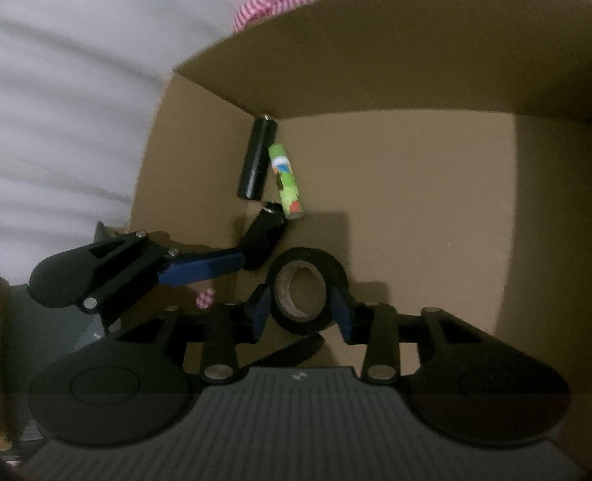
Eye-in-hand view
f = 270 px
| the surface at (x=147, y=111) z-depth (mm) | 1001 |
| line length the surface at (x=478, y=291) to the surface at (x=342, y=92) (mm) | 178 |
| sensor-to-surface at (x=222, y=16) distance (mm) | 1001 |
| the surface at (x=342, y=92) depth value (mm) | 197 |
